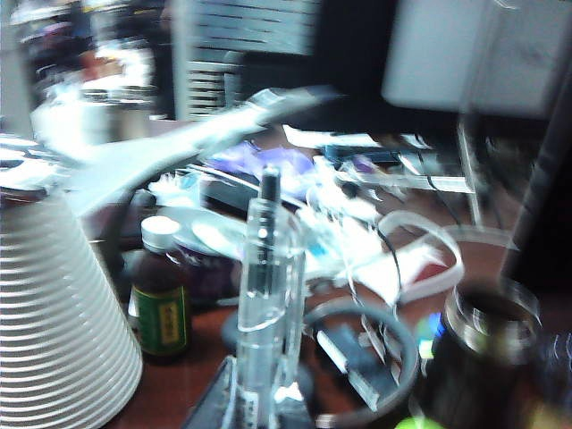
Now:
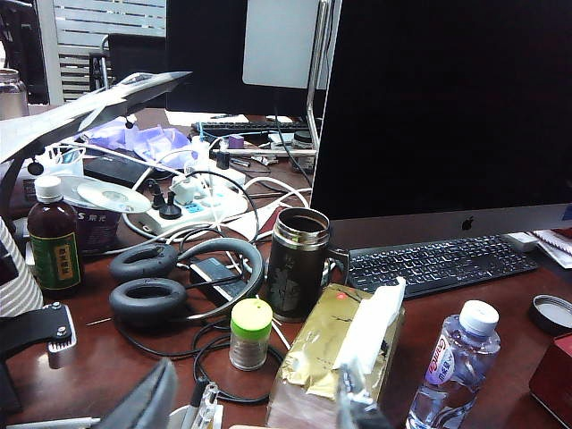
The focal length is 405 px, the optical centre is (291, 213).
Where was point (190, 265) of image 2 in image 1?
[316, 336]
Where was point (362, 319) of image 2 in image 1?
out of view
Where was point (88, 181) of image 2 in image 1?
[203, 215]
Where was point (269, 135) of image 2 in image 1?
[399, 156]
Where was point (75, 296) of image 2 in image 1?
[180, 361]
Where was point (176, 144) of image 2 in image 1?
[299, 168]
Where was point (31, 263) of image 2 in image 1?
[135, 314]
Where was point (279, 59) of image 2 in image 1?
[430, 70]
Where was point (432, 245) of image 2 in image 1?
out of view
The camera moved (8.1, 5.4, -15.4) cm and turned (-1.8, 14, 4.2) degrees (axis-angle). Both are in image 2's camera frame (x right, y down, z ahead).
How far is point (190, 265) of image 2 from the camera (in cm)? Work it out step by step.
Match in image 1: (316, 336)
Lens distortion: small
With the camera's turn undone = (316, 336) rotated by (1.8, -14, -4.2) degrees = (225, 325)
Shift in y = 325 − 265 = 60 px
Pixels from centre = 325 − 213 = 112 px
Depth = (focal length × move down − pixels from centre × move ahead) / shift = (405 × 5.4 − 112 × (-15.4)) / 60 = (2187 − (-1724.8)) / 60 = 3911.8 / 60 = 65.2 cm
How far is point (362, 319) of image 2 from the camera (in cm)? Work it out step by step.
Match in image 1: out of view, so can't triangulate
Depth by eye ≈ 45.3 cm
